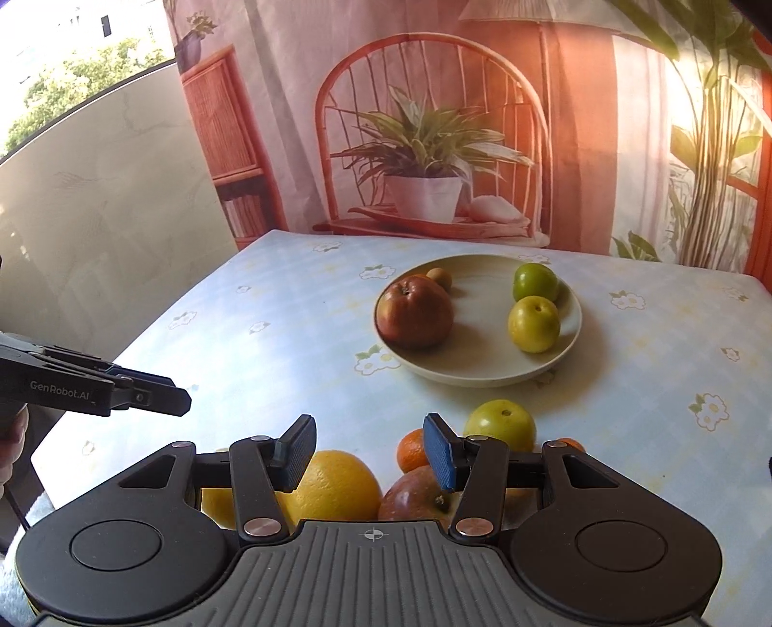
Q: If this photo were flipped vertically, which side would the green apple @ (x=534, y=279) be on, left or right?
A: right
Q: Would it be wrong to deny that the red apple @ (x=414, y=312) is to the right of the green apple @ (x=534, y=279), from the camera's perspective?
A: no
